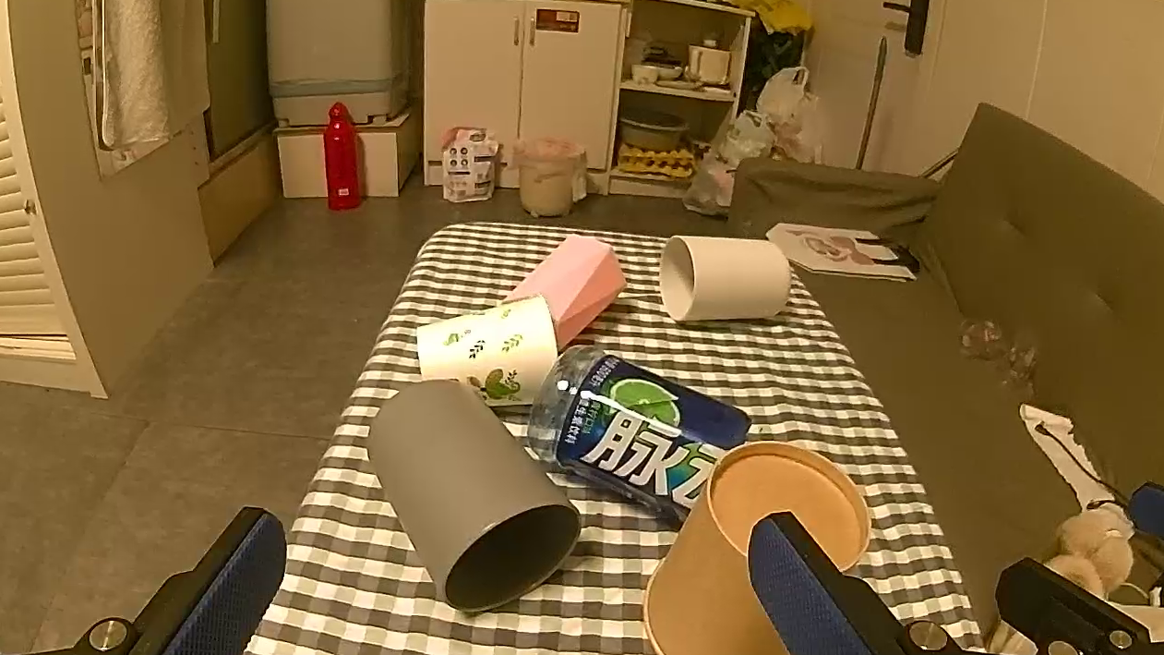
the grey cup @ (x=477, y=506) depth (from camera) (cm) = 22
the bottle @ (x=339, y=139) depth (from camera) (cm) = 178
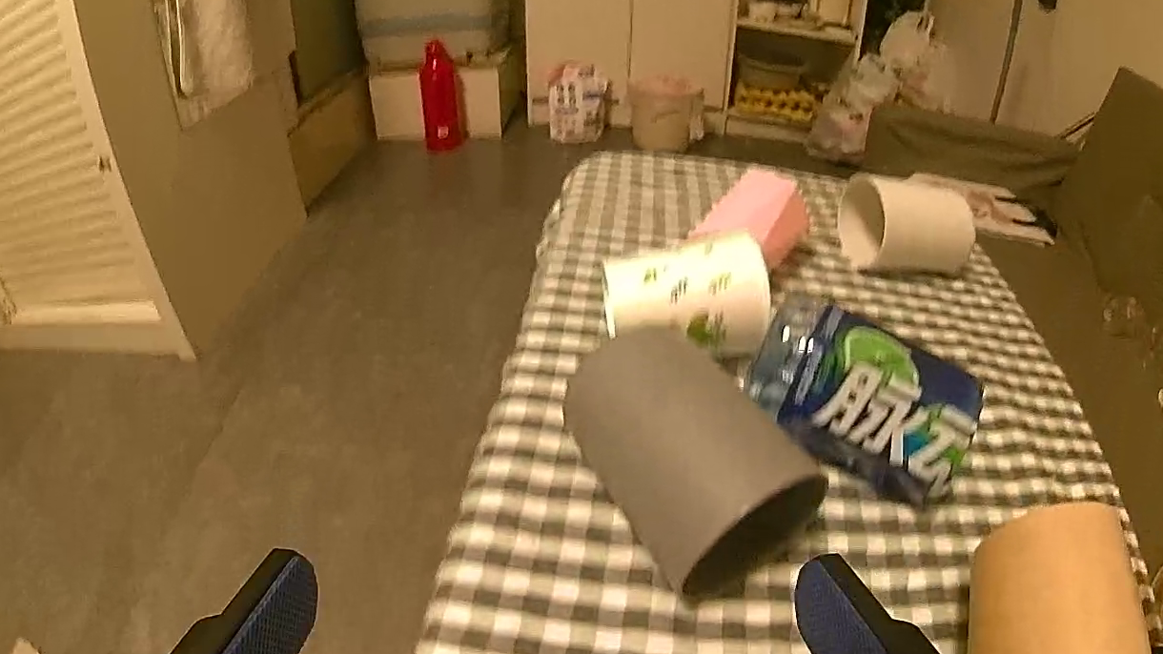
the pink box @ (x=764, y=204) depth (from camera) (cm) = 35
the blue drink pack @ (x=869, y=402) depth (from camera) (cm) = 23
